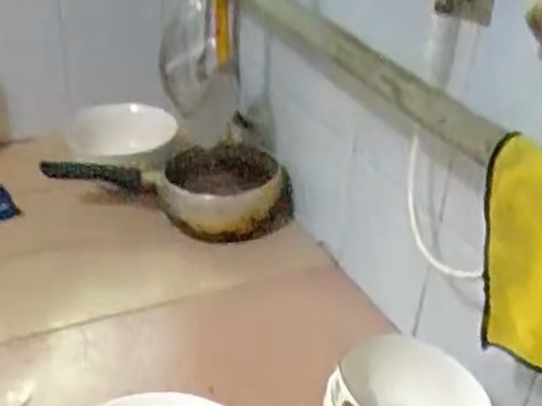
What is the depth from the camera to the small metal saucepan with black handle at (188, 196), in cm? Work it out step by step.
Edge pixels: (48, 178), (271, 155)
Actual size parallel to the image plane ≈ 28.0 cm
Size in pixels = sqrt((271 - 48)^2 + (178 - 155)^2) = 224 px
Focal length ≈ 760 px
Distance from the camera = focal length * actual size / size in pixels = 760 * 28.0 / 224 = 95.0 cm
